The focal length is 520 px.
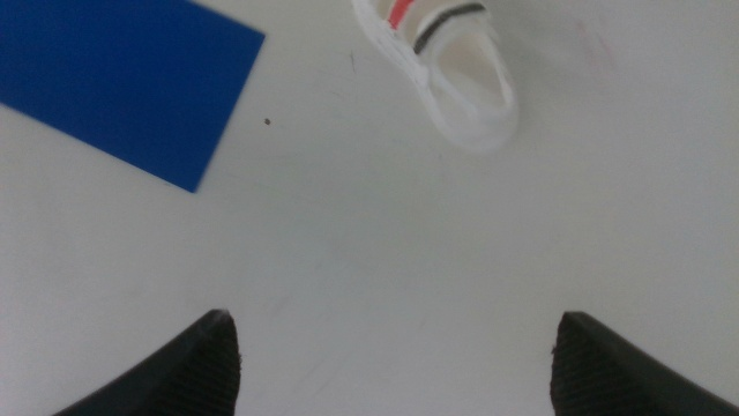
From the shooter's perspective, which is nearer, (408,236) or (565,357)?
(565,357)

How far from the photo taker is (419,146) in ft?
1.019

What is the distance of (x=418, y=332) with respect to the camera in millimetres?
318

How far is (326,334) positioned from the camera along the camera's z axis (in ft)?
1.047

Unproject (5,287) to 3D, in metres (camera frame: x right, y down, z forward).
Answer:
(-0.226, 0.050, 0.324)

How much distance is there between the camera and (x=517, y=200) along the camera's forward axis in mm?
311

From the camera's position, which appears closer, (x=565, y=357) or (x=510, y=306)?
(x=565, y=357)

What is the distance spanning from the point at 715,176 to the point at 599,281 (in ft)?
0.297

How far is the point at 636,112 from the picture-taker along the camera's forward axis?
0.306 meters

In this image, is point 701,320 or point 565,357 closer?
point 565,357

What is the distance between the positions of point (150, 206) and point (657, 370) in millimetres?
292

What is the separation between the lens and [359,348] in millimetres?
319

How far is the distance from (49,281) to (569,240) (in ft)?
1.041

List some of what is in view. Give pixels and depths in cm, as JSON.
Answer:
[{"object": "mat", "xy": [116, 80], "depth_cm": 31.2}, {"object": "shoe", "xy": [445, 58], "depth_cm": 30.5}]

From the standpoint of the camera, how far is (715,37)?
0.302 m

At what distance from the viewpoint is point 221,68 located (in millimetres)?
310

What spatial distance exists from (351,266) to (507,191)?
0.104 metres

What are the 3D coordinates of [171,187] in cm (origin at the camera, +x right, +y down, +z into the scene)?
(-12.0, -1.1, 31.6)
